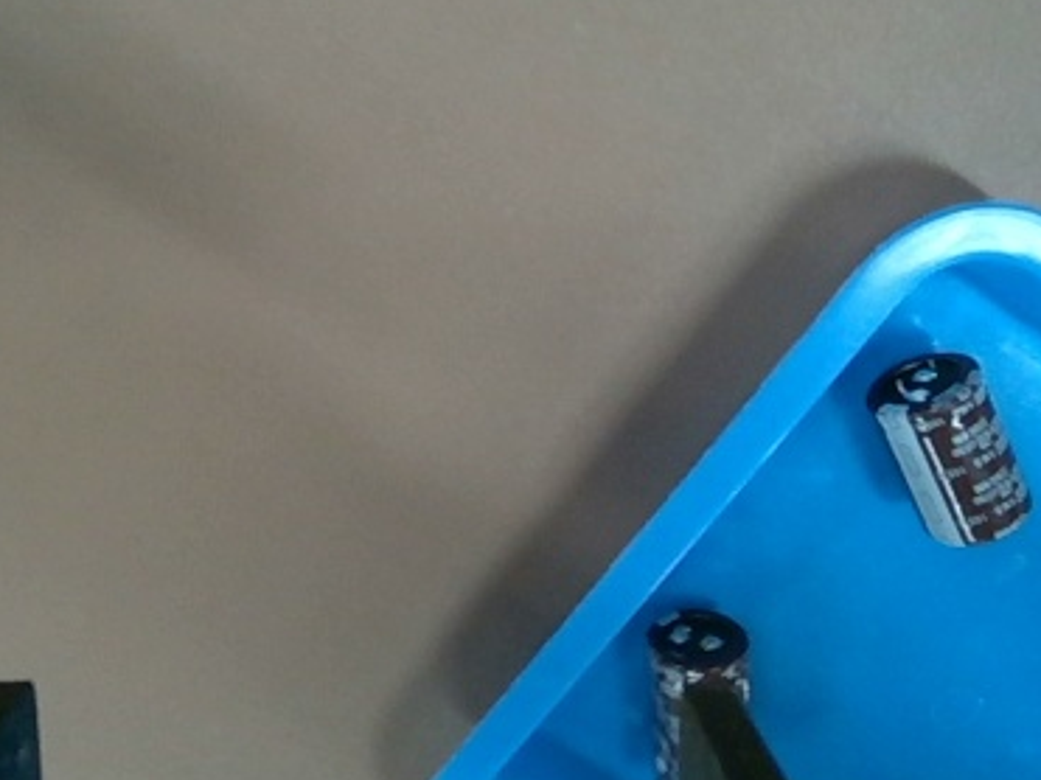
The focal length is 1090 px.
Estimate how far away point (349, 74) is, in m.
0.29
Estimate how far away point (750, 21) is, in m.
0.28
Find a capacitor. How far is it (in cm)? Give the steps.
Location: (932, 399)
Opposite edges: (913, 360), (995, 536)
Size in pixels = √((995 − 913)² + (536 − 360)²) = 194 px
Actual size ≈ 5.1 cm
Distance = focal length × actual size / size in pixels = 1090 × 5.1 / 194 = 28.7 cm
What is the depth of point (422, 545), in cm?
33.3
